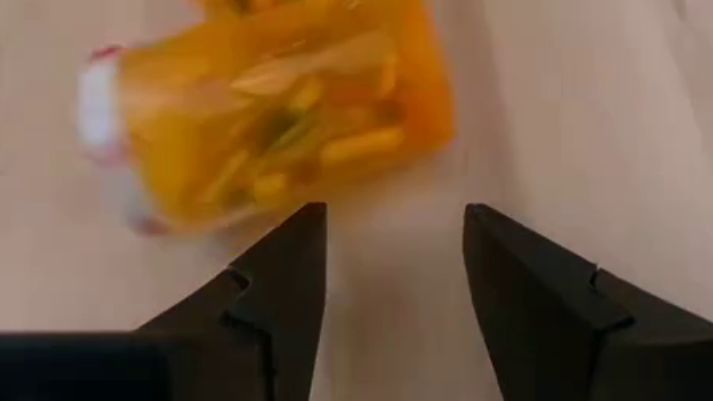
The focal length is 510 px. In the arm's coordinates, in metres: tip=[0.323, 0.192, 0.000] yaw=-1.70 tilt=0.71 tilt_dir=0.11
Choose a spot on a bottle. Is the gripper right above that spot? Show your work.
Bottle: pixel (245, 114)
Going straight down, the gripper lands at: (406, 228)
Error right in the picture ≈ -0.029 m
Error up in the picture ≈ 0.019 m
Picture right, in the arm's axes = (cos(yaw), sin(yaw)) = (cos(-1.70), sin(-1.70)) = (-0.129, -0.992)
Picture up, in the arm's axes = (-sin(yaw), cos(yaw)) = (0.992, -0.129)
Move = error right × picture right + error up × picture up = -0.029 × (-0.129, -0.992) + 0.019 × (0.992, -0.129) = (0.023, 0.026) m
Target = tip + move = (0.323, 0.192) + (0.023, 0.026) = (0.346, 0.218) m
Distance to move = √(0.023² + 0.026²) = 0.035 m
Lined up (within 0.02 m)? 0.035 ≥ 0.02, so no
